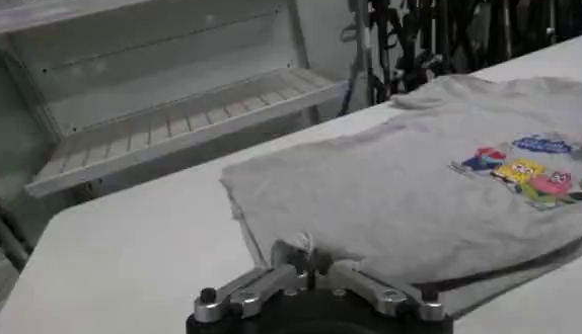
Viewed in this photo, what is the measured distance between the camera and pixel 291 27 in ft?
4.146

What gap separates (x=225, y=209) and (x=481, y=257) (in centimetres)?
29.2

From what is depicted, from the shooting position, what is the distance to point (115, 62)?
1102 millimetres

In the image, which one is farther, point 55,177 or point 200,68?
point 200,68

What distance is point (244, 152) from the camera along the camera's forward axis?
0.575 metres

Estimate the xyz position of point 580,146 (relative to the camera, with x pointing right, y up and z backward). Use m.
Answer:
(0.347, 0.025, -0.402)

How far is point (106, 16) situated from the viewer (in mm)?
1051

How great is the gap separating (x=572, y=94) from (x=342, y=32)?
37.95 inches

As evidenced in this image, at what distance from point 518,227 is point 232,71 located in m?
1.114

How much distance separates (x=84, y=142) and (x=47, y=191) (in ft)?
0.785

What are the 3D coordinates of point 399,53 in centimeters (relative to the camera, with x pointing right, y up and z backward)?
(37.8, 39.5, -117.3)

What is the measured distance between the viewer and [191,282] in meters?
0.331

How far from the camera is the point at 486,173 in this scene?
392mm

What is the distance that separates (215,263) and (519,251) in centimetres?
28.4

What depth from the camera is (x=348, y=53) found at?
1.371 metres

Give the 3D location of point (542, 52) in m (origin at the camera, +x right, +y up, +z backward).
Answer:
(0.553, 0.252, -0.741)

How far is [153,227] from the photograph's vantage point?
17.00 inches

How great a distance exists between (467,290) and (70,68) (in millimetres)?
1236

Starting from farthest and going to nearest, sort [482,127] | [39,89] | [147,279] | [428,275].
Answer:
[39,89], [482,127], [147,279], [428,275]

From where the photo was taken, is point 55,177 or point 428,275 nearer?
point 428,275

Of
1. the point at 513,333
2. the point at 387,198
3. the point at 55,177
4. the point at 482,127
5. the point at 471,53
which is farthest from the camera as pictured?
the point at 471,53

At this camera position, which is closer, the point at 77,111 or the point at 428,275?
the point at 428,275

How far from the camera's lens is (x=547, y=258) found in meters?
0.273
